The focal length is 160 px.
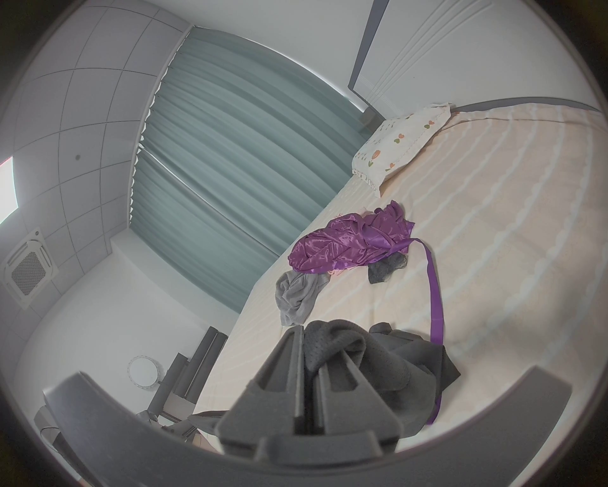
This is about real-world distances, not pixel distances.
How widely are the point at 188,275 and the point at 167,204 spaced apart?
4.148 feet

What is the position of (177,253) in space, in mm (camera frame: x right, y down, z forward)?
(-2021, 148, 2237)

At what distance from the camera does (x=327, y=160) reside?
1.40 m

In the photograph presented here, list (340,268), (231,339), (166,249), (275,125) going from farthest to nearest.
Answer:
1. (166,249)
2. (275,125)
3. (231,339)
4. (340,268)

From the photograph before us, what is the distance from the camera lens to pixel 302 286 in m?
0.50

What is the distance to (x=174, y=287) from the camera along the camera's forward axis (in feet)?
7.38

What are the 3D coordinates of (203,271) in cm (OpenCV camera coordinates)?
(-158.0, 43.4, 232.4)

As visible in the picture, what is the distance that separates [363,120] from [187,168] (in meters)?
1.91

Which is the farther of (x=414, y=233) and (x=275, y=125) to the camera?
(x=275, y=125)

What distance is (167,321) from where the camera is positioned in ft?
6.81

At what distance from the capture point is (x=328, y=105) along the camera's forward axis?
115.5 centimetres

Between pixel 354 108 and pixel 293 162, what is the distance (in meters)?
0.74

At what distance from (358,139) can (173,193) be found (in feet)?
7.33

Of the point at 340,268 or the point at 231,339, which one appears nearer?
the point at 340,268

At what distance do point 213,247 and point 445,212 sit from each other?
7.671 ft

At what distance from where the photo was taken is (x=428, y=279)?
0.23m

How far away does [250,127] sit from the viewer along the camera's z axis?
1.31 meters

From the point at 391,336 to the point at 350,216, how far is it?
0.34m

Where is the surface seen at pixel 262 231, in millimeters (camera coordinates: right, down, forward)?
(-473, -140, 1844)

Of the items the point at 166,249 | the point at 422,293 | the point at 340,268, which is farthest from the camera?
the point at 166,249

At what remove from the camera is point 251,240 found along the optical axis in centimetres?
191.4

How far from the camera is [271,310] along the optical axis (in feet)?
2.53

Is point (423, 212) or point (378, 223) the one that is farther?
point (378, 223)
